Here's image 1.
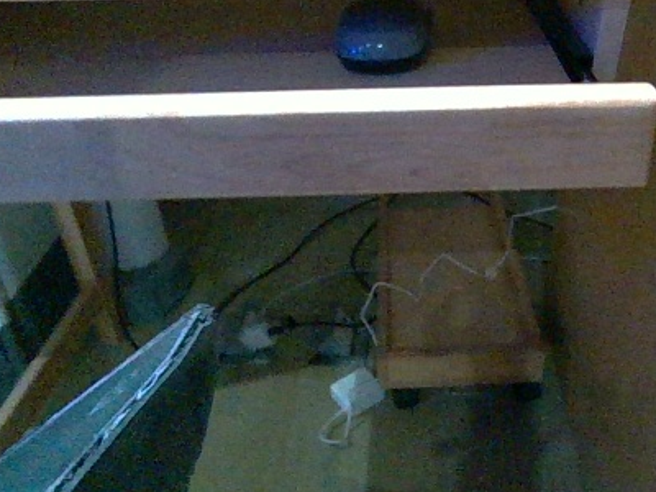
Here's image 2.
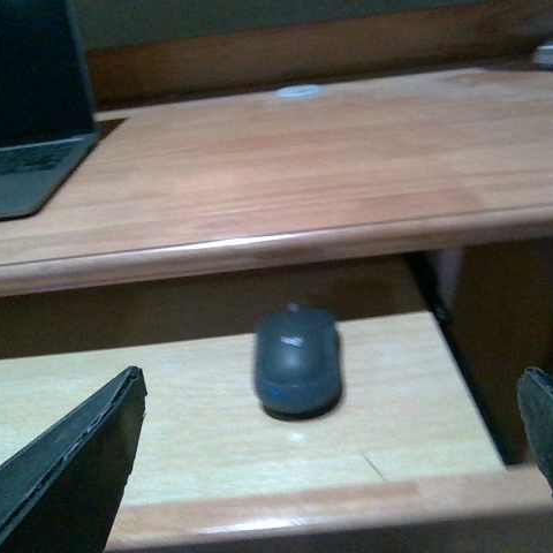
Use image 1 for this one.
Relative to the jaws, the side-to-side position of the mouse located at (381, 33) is 32 millimetres to the left.
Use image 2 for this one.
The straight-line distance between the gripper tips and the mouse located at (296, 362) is 174 millimetres.
